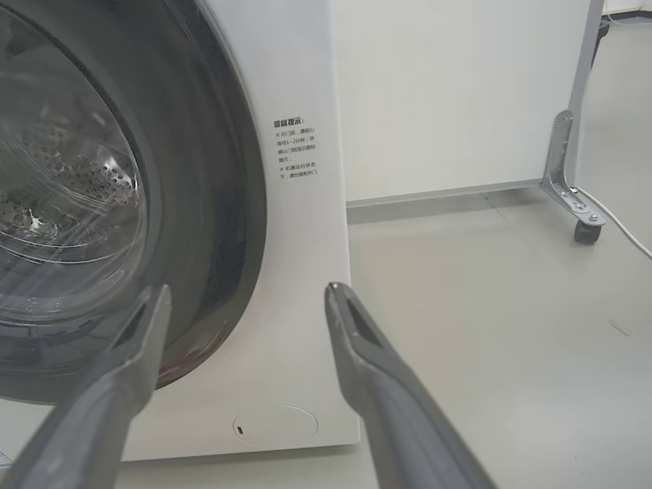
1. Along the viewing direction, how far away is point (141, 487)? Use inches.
The depth is 19.3 inches.
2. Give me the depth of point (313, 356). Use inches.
The camera is 15.9 inches from point (313, 356).
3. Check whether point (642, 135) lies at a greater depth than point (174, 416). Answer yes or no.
Yes.
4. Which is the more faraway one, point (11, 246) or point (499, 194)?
It's point (499, 194).
